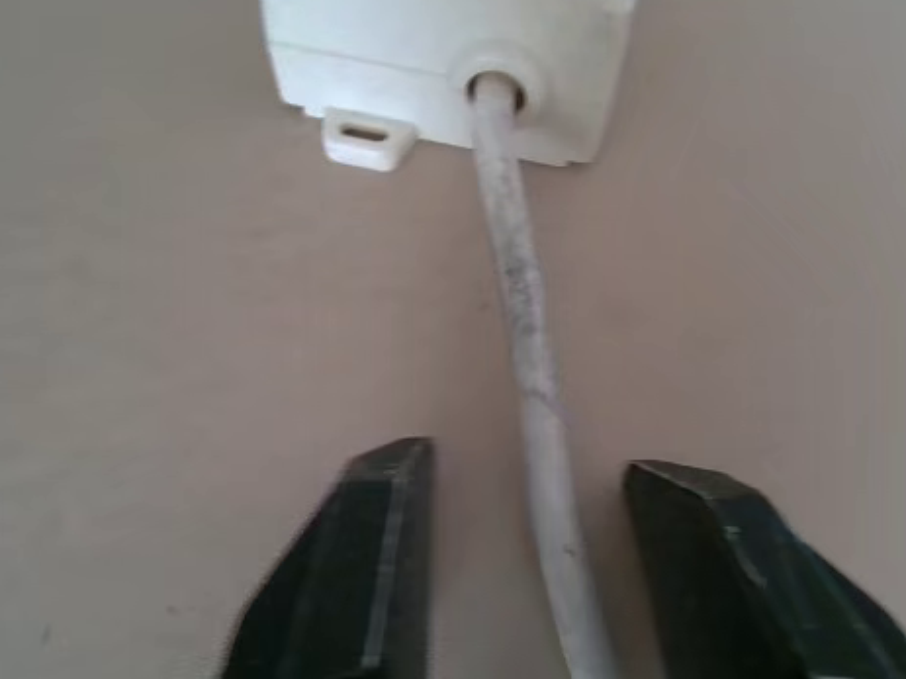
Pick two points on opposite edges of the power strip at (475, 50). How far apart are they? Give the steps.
Physical size ≈ 5.4 cm
Endpoints: (269, 50), (625, 50)
Apparent size = 625 - 269 = 356 px
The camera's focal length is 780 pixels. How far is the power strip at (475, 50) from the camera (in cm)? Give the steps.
Depth = focal length * physical size / apparent size = 780 * 5.4 / 356 = 11.8 cm
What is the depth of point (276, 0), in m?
0.110
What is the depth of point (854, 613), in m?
0.065
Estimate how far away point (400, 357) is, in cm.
12.0
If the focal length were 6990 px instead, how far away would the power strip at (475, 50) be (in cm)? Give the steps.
Depth = focal length * physical size / apparent size = 6990 * 5.4 / 356 = 106.0 cm
